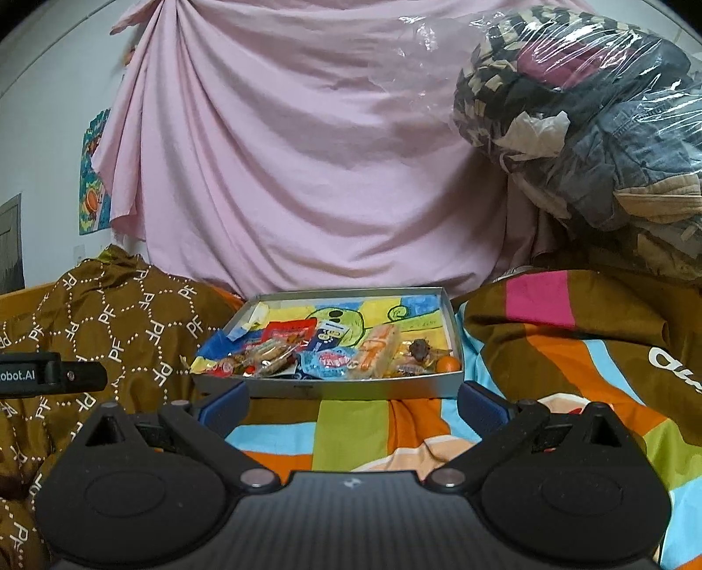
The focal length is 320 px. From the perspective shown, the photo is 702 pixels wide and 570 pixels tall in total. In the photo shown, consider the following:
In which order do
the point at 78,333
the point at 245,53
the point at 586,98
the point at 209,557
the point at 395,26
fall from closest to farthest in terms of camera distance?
the point at 209,557, the point at 586,98, the point at 78,333, the point at 395,26, the point at 245,53

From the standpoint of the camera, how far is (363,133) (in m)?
0.56

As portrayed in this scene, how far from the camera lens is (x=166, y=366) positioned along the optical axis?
0.38m

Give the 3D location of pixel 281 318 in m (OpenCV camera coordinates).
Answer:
(-0.130, 0.026, 0.578)

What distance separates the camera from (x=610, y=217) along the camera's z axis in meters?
0.30

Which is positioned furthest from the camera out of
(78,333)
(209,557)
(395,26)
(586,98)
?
(395,26)

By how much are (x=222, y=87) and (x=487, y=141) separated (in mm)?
557

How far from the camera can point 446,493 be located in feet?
0.17

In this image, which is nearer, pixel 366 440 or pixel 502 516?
pixel 502 516

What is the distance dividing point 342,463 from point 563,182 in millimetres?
439

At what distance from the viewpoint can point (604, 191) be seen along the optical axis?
0.29 meters

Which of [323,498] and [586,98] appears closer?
[323,498]

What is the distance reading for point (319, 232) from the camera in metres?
0.59

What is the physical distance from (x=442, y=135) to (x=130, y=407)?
69.1 centimetres

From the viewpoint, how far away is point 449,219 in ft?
1.93

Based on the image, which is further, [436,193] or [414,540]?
[436,193]

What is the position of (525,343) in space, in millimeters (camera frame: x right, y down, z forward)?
(209, 48, 355)

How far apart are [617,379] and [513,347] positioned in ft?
0.46

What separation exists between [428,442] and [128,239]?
2.635 ft

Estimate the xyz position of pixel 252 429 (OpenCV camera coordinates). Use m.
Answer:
(-0.118, 0.145, 0.345)

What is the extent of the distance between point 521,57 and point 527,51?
16 mm

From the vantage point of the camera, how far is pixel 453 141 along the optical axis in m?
0.57

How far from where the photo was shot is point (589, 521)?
34mm
